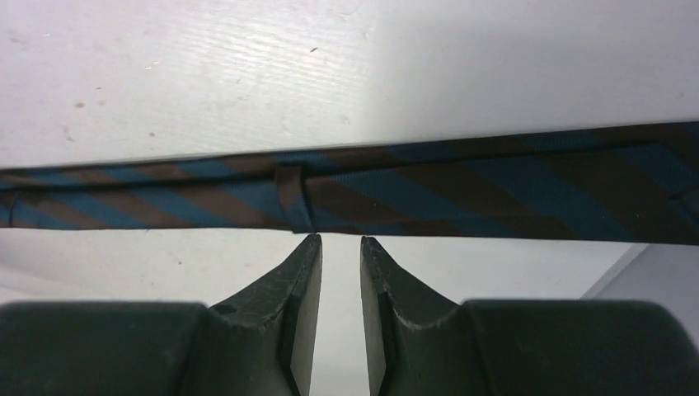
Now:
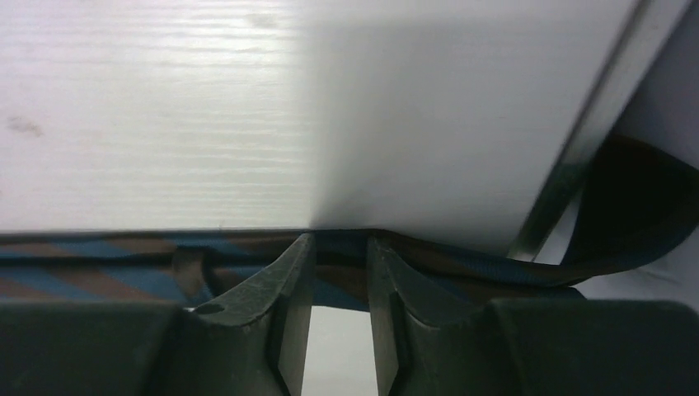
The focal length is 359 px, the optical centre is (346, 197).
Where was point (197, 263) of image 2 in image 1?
moved
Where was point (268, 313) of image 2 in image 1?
on the gripper
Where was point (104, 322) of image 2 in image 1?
on the gripper
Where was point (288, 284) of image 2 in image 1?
on the gripper
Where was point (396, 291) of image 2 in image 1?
on the gripper
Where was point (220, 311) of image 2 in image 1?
on the gripper
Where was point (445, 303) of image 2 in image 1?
on the gripper
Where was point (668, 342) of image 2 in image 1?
on the gripper
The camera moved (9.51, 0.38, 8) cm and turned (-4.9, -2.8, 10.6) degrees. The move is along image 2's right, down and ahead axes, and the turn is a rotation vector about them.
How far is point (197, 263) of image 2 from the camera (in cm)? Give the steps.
Match in image 1: it moved, so can't triangulate
Estimated depth ≈ 15.7 cm
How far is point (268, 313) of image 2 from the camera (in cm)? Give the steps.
Match in image 1: it moves with the camera, so can't triangulate
Estimated depth ≈ 6.8 cm
